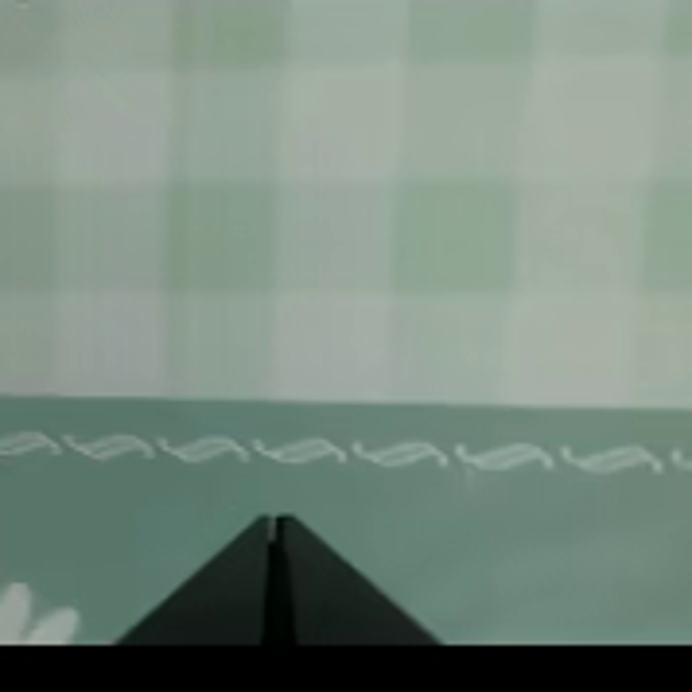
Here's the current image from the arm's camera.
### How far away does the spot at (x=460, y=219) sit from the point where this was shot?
The camera is 12.6 inches from the spot at (x=460, y=219).

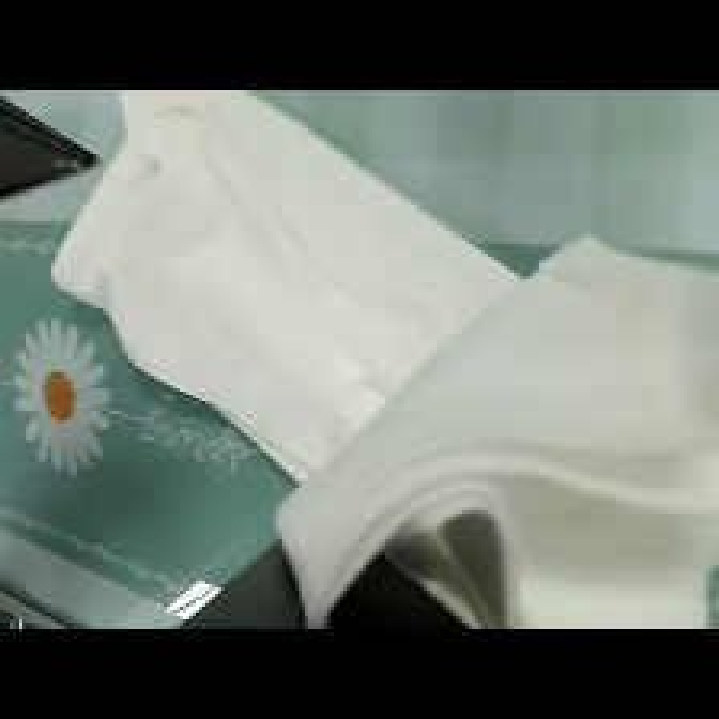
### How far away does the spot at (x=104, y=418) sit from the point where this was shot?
The camera is 21.5 inches from the spot at (x=104, y=418).

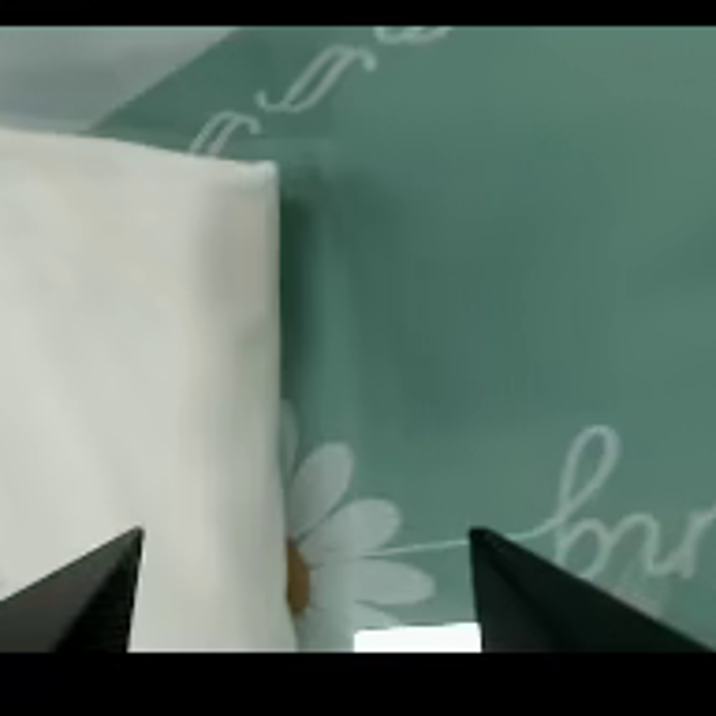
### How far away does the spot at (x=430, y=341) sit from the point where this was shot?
The camera is 8.2 inches from the spot at (x=430, y=341).

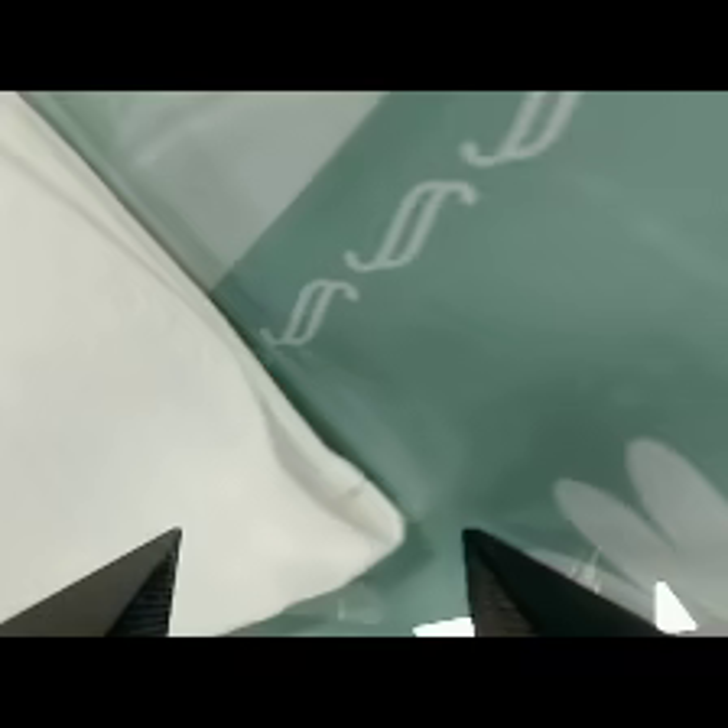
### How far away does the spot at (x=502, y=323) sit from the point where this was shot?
The camera is 6.0 inches from the spot at (x=502, y=323).

